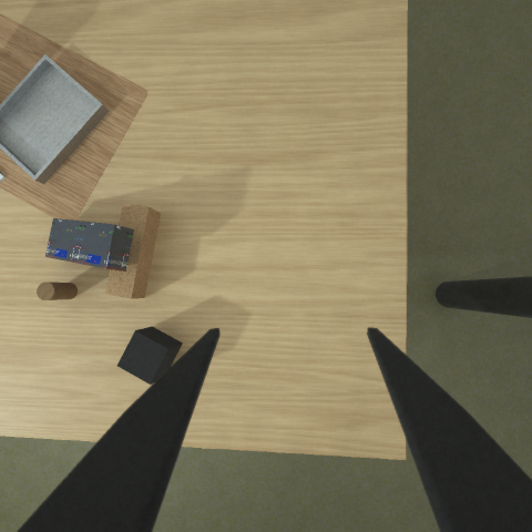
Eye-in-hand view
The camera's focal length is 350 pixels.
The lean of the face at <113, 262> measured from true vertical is 24°.
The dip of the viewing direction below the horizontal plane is 82°.
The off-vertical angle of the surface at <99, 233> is 67°.
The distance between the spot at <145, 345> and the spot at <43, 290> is 16.8 centimetres.
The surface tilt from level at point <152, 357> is 0°.
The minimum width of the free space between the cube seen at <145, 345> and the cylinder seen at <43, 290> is 13.0 centimetres.
